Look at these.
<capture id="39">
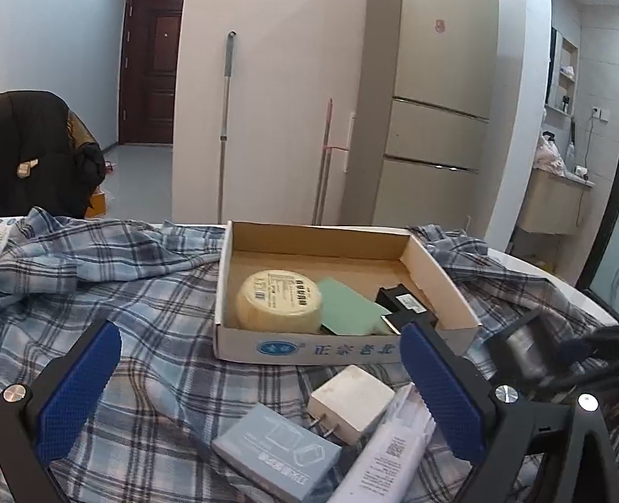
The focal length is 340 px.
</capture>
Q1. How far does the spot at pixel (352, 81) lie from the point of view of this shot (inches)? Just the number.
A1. 63.8

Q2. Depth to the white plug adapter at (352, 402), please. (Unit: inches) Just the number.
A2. 8.7

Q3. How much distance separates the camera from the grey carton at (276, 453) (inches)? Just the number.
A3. 6.9

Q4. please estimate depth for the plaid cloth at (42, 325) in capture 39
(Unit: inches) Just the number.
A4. 9.1

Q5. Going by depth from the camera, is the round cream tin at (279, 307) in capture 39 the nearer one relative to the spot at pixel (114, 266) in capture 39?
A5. yes

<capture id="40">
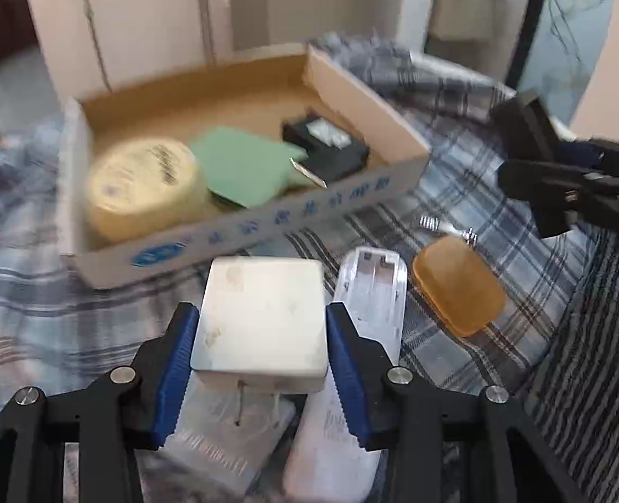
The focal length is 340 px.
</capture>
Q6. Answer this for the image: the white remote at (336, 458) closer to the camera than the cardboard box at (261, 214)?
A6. yes

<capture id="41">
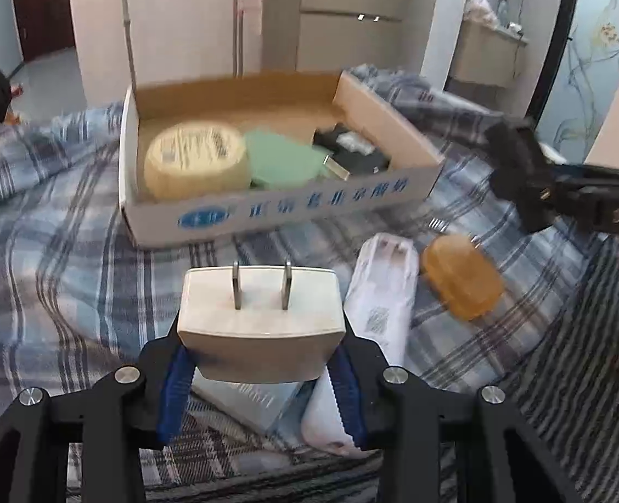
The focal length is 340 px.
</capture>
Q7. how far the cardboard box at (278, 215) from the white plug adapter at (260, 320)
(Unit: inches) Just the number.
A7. 5.5

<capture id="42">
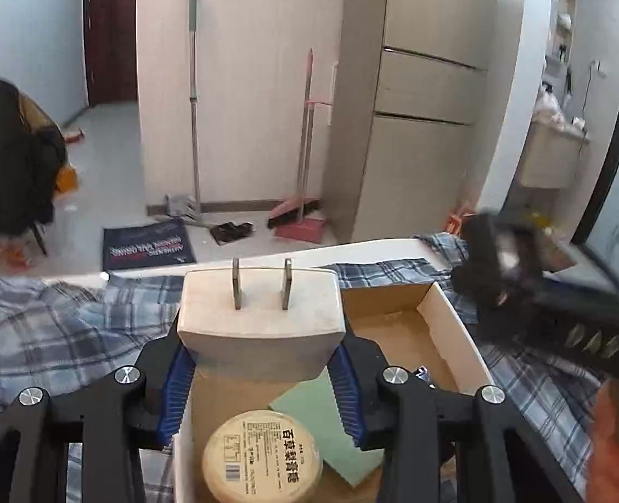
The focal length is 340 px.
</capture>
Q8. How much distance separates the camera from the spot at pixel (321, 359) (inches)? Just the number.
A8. 4.1

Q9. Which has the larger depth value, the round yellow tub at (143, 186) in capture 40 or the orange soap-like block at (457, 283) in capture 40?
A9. orange soap-like block

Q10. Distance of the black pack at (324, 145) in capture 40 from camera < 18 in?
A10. yes

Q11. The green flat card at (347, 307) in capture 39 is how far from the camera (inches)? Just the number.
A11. 13.3

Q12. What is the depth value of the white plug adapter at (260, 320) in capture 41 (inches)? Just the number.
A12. 3.5

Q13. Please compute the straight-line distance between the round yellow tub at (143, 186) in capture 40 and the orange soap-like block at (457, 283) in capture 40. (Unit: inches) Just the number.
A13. 7.4

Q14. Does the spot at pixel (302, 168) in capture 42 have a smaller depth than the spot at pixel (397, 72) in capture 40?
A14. no

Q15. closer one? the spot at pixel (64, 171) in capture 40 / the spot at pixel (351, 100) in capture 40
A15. spot at pixel (64, 171) in capture 40

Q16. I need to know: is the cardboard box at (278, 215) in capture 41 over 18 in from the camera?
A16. no

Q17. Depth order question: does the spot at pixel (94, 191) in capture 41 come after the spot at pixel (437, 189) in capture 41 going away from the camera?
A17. no

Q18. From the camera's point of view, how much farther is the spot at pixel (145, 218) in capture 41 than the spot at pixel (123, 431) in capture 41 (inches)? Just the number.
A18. 4.9

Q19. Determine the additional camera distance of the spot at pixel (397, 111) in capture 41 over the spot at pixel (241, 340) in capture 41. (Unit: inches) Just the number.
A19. 10.8

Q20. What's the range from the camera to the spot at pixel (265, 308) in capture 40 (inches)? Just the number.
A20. 4.7

